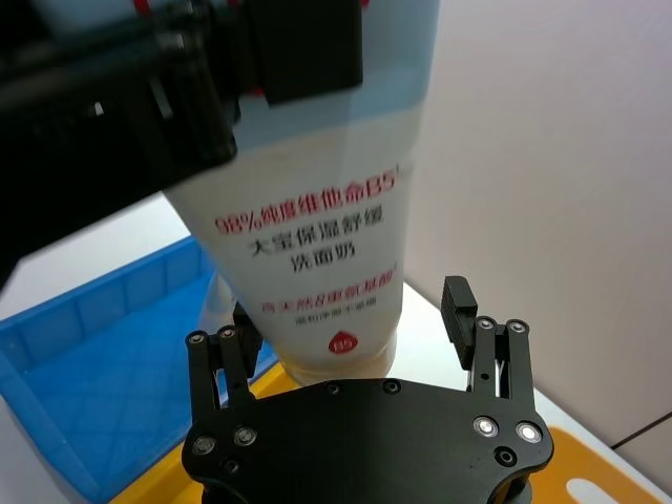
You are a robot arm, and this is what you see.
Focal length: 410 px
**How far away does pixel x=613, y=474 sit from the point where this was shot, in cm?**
The z-distance from the camera to pixel x=613, y=474 is 32 cm.

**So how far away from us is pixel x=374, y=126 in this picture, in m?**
From the viewpoint of this photo, pixel x=374, y=126 is 0.08 m away.

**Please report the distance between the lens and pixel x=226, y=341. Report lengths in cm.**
Pixel x=226, y=341 appears at a camera distance of 14 cm.

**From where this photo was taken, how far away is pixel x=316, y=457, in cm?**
Pixel x=316, y=457 has a depth from the camera of 9 cm.

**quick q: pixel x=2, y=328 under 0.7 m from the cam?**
Yep.

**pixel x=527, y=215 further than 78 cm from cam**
Nope.

